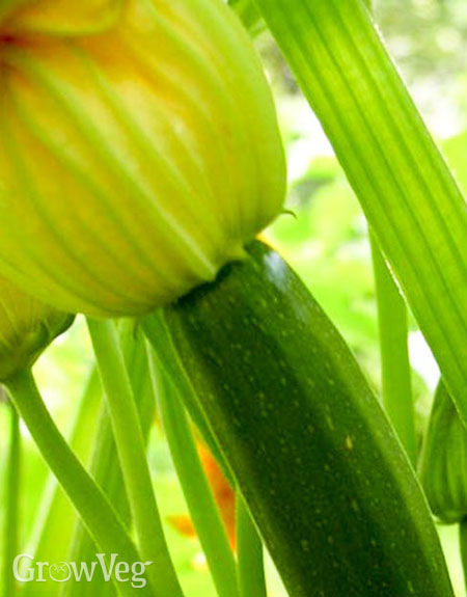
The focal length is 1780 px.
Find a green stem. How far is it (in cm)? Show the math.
Pixel: (395, 355)
Endpoints: (373, 239), (414, 465)
Span in the image = sqrt((414 - 373)^2 + (465 - 239)^2) = 230 px
Real span: about 8.5 cm
Distance from the camera = focal length * real span / span in the image = 1780 * 8.5 / 230 = 65.8 cm
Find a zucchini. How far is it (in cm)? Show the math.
Pixel: (305, 437)
Endpoints: (218, 278), (395, 596)
Span in the image = sqrt((395 - 218)^2 + (596 - 278)^2) = 364 px
Real span: about 11.1 cm
Distance from the camera = focal length * real span / span in the image = 1780 * 11.1 / 364 = 54.3 cm
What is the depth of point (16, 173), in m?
0.50
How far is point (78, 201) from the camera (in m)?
0.50
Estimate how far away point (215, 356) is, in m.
0.54
